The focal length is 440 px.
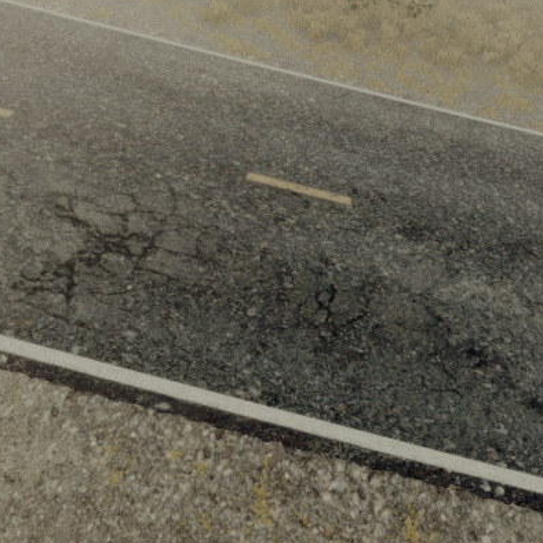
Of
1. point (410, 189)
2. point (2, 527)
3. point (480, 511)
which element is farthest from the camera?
point (410, 189)

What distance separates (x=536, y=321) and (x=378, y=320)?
2.39 m

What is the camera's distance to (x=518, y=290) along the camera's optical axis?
6.87 m

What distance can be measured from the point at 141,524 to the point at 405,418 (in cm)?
317

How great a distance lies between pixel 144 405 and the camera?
203 inches

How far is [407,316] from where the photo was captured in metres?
6.26

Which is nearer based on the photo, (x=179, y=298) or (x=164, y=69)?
(x=179, y=298)

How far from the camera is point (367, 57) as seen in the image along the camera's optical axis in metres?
10.6

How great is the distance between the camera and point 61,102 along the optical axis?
7.41 metres

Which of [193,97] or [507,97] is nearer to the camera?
[193,97]

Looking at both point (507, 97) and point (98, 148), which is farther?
point (507, 97)

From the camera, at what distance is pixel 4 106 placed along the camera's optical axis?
7097 mm

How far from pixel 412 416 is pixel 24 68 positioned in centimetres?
869

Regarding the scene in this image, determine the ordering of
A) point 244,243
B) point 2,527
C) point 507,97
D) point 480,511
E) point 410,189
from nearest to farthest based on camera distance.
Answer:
point 2,527 < point 480,511 < point 244,243 < point 410,189 < point 507,97

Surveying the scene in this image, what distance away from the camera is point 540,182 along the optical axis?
8.52 metres

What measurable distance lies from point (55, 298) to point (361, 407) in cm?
402

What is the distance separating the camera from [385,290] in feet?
21.1

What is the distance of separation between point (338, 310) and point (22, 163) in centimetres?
523

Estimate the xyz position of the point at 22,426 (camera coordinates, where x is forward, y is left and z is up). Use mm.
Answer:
(4839, 2736, -1681)

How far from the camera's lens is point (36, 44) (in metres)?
8.29

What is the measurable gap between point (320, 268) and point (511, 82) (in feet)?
28.1

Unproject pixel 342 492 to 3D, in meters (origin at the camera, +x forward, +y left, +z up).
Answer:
(5.09, -0.76, -2.41)

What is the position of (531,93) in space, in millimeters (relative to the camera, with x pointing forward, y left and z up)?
(10964, -6414, 4463)
